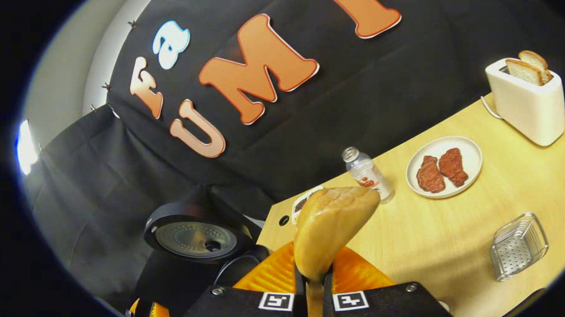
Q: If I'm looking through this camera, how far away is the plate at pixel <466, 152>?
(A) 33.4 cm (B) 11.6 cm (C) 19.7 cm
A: A
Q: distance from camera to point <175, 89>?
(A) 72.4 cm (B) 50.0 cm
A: A
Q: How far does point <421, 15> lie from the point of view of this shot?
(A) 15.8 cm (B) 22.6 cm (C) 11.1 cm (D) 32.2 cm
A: D
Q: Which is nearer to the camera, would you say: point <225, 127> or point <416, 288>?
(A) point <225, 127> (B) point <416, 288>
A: B
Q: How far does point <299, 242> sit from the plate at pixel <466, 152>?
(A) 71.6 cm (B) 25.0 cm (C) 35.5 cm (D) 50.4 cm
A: D
